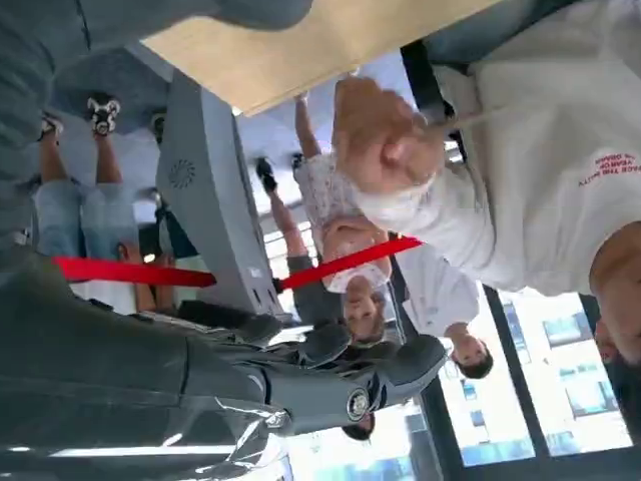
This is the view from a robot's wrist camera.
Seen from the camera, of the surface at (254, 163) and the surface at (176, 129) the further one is the surface at (254, 163).
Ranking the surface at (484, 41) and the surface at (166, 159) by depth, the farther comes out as the surface at (166, 159).
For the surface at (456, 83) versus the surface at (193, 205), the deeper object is the surface at (193, 205).
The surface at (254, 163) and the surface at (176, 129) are 134 centimeters apart.
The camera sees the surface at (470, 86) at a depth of 82 centimeters.
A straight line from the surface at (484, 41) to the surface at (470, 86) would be 9 centimeters long.
